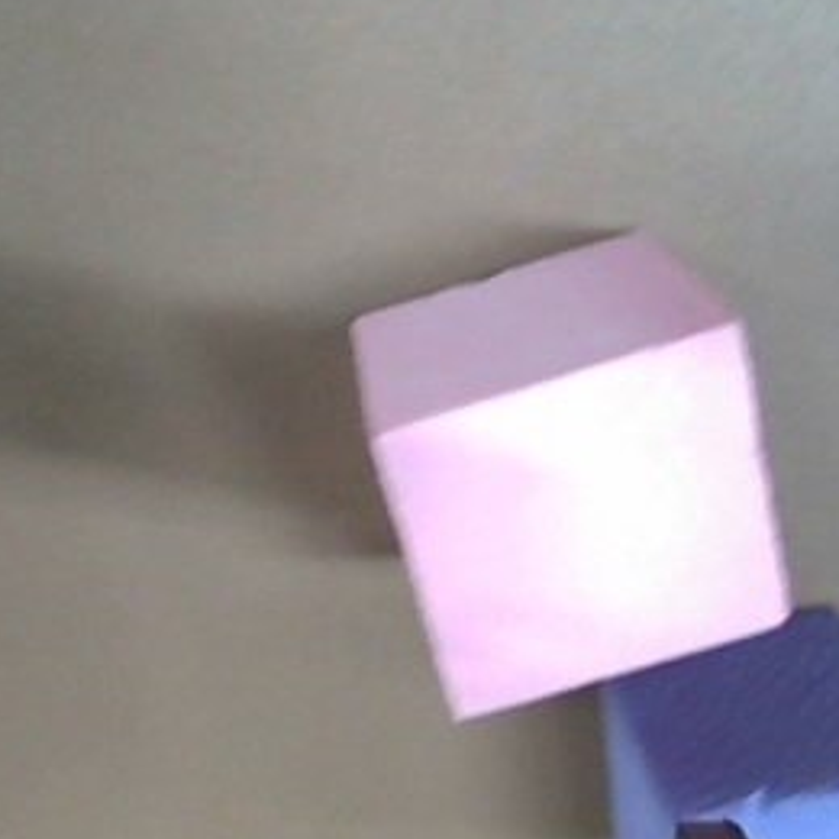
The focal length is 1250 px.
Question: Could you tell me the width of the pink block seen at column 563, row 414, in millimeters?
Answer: About 60 mm.

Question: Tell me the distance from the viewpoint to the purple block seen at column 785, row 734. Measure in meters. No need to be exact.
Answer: About 0.26 m.

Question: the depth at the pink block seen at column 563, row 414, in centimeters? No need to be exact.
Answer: About 20 cm.

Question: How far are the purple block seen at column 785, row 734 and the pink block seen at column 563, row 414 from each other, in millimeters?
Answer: About 103 mm.

